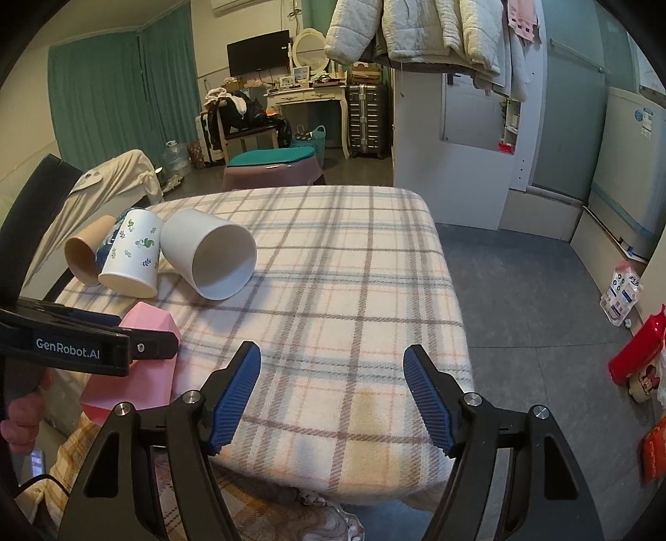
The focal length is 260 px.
Checking: how far is the point at (238, 271) from my camera right now (m)? -> 0.236 m.
Less than 0.42 m from the camera: is that where the point at (156, 297) is? -> Yes.
Quick check: how far is the point at (359, 405) from the point at (544, 373) (m)? -> 0.841 m.
